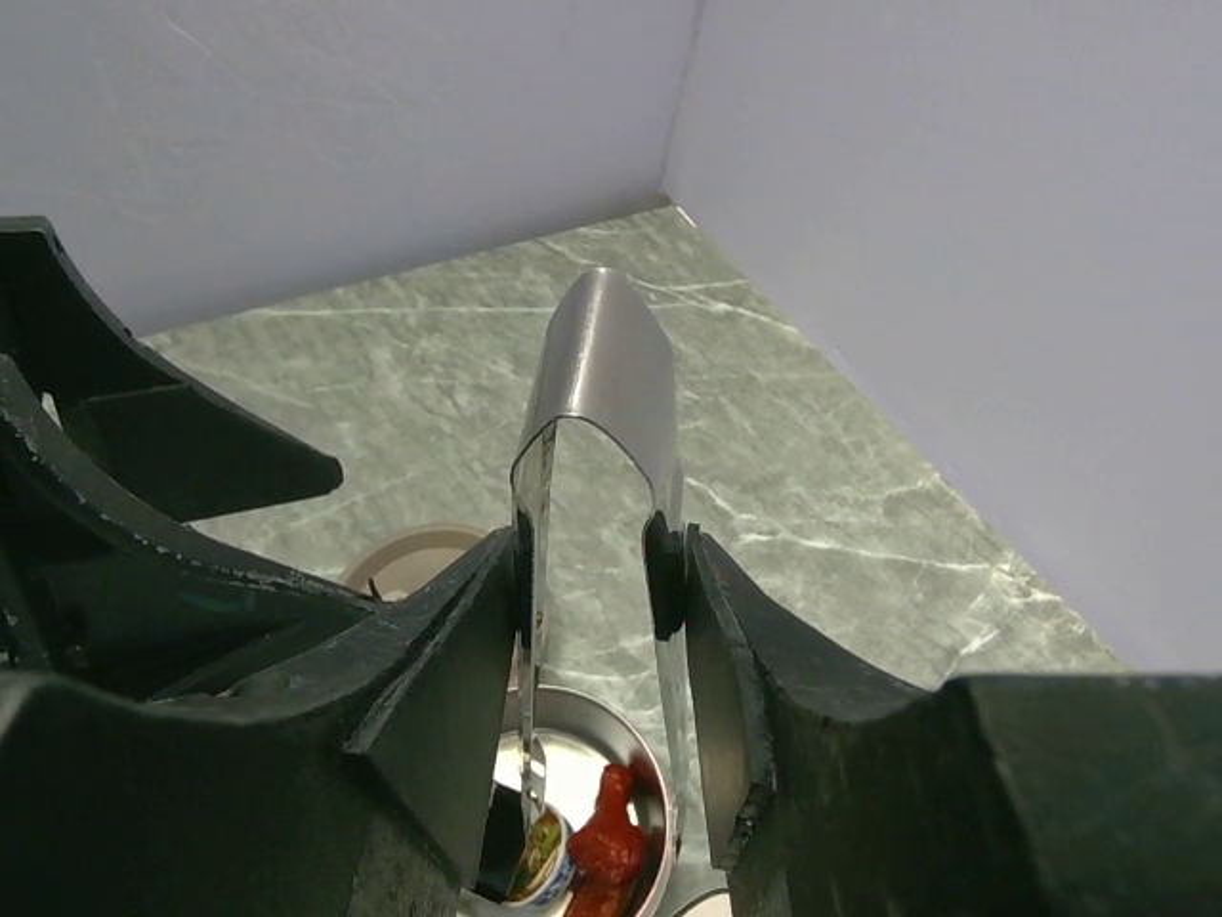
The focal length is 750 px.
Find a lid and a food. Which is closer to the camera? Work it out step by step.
Lid: pixel (409, 558), depth ≈ 41.6 cm
Food: pixel (608, 849), depth ≈ 30.0 cm
Depths: 30.0 < 41.6
Answer: food
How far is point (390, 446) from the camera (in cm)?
47.6
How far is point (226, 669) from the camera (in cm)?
17.7
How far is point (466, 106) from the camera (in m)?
0.55
